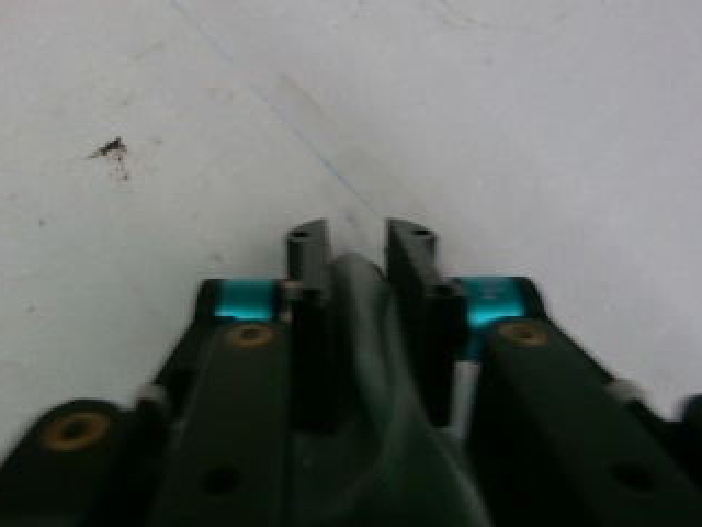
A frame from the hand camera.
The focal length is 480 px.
Operator: At what distance from the camera does the spot at pixel (132, 88) appear?
Robot: About 12.3 centimeters
Operator: Identify the one closer to the camera: the garment located at (363, 330) or the spot at pixel (161, 438).
Robot: The spot at pixel (161, 438)
Operator: Depth estimate for the spot at pixel (470, 88), please.
Robot: About 13.2 centimeters
Operator: Can you tell how far the spot at pixel (213, 117) is from the camera?
Robot: About 12.3 centimeters
Operator: Give me the depth of the spot at pixel (689, 385).
Robot: About 10.8 centimeters
Operator: How far is the spot at pixel (470, 88) located from the garment located at (363, 330)?
Robot: About 7.8 centimeters
Operator: If you stretched a string from the spot at pixel (121, 27) straight to the spot at pixel (213, 117), how long would it be?
Robot: About 4.1 centimeters
Operator: Depth to the spot at pixel (191, 236), please.
Robot: About 11.2 centimeters
